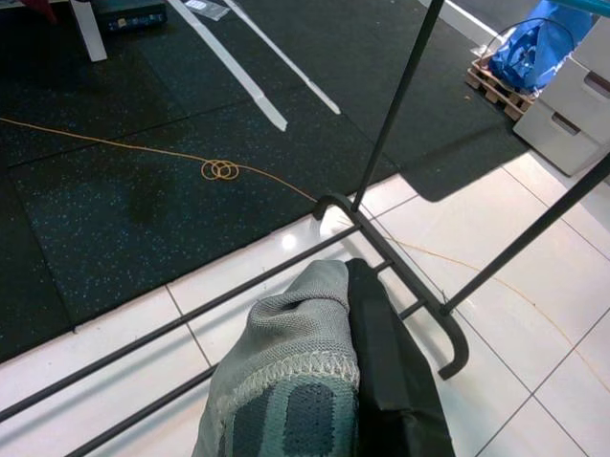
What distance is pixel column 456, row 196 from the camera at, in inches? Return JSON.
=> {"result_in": 44.4}
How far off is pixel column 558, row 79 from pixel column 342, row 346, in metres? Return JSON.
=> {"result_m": 1.469}
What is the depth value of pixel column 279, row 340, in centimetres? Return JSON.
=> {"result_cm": 7.7}
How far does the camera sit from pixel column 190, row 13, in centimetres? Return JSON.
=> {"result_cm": 135.4}
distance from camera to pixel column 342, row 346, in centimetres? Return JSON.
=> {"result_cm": 7.1}
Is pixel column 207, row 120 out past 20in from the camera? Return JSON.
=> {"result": true}
